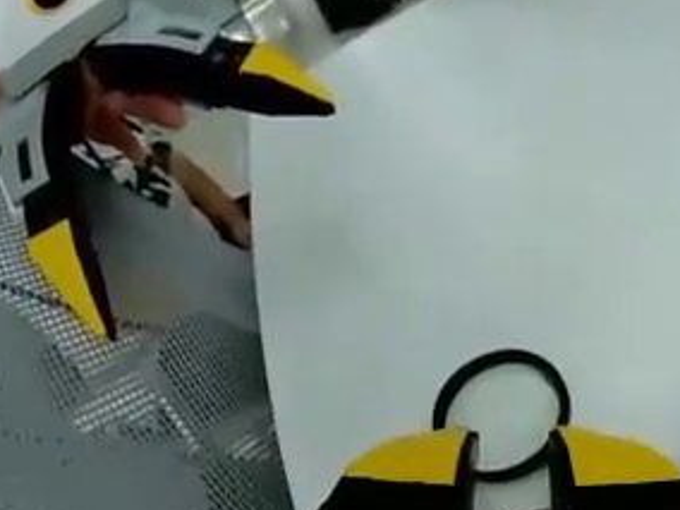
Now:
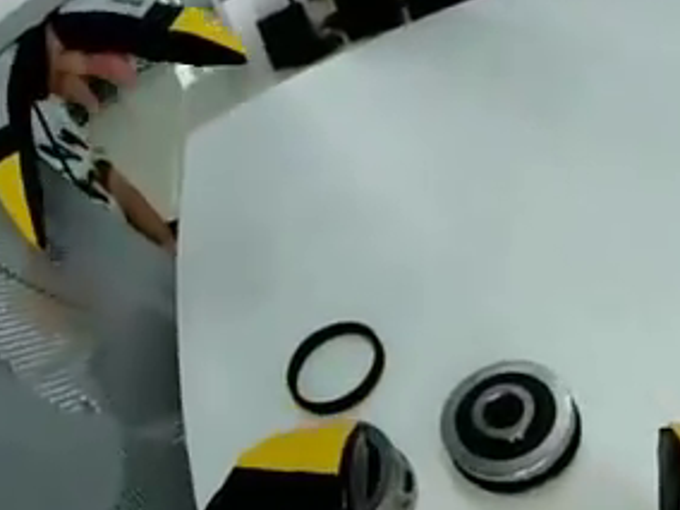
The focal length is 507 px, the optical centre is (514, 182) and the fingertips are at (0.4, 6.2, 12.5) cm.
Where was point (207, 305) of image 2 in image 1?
[295, 316]
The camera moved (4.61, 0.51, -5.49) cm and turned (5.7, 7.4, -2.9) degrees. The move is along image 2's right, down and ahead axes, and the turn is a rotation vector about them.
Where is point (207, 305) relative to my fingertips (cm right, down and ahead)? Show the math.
Same point in image 1: (295, 316)
Lens distortion: too large to triangulate
Estimated depth ≈ 24.2 cm
Right of the camera ≈ -17.3 cm
Down from the camera ≈ 6.9 cm
Offset = (right, down, depth) − fingertips = (-17.3, 6.9, 24.2) − (0.4, 6.2, 12.5) = (-17.7, 0.7, 11.7) cm
Between the fingers? no
